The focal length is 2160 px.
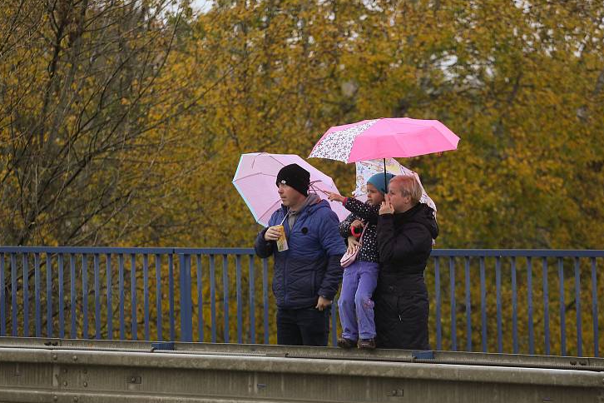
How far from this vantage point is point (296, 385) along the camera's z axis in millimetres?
9553

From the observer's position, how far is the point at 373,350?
36.8 feet

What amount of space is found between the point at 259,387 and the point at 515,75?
41907 mm

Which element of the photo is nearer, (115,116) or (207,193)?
(115,116)

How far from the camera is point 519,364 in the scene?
10580mm

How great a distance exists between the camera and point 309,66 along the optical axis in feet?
154

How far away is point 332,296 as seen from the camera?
1282 centimetres

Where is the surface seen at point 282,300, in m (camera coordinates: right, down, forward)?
(-0.12, 0.60, 13.05)

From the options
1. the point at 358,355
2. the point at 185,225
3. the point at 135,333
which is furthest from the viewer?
the point at 185,225

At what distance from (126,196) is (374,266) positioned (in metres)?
15.5

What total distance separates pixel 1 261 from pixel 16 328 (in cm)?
154

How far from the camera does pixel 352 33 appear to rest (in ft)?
165

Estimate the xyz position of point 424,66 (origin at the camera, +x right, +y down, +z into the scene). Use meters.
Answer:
(2.93, -3.23, 51.50)

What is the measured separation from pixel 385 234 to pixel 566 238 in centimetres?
4157

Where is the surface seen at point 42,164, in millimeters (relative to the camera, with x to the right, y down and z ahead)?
(-2966, -424, 24700)

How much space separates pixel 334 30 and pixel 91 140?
73.8ft

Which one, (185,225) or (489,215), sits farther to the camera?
(489,215)

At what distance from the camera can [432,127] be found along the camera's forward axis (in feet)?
42.0

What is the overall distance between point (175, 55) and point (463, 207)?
10.7 meters

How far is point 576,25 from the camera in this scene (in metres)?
50.0

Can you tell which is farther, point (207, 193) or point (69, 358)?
point (207, 193)

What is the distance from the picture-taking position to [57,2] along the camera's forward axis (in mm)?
23500

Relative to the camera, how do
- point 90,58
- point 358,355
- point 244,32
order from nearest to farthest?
1. point 358,355
2. point 90,58
3. point 244,32
